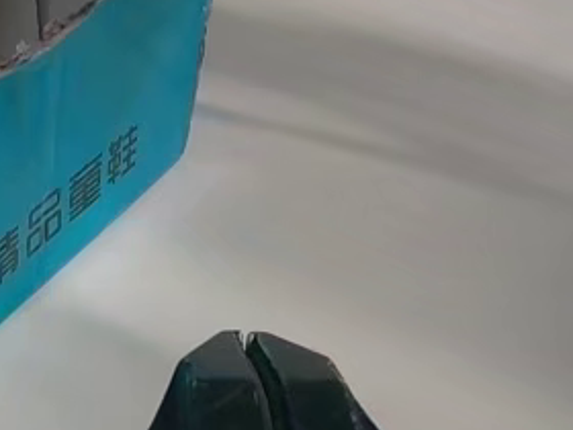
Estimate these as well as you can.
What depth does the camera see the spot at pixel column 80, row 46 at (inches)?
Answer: Around 7.9 in.
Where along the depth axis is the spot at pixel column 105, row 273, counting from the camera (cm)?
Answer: Around 25.0 cm.
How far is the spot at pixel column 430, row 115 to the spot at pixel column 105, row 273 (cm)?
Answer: Around 16.8 cm.
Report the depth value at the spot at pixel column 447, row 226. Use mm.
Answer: Around 301 mm.
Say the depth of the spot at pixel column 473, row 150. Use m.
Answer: Around 0.343 m.
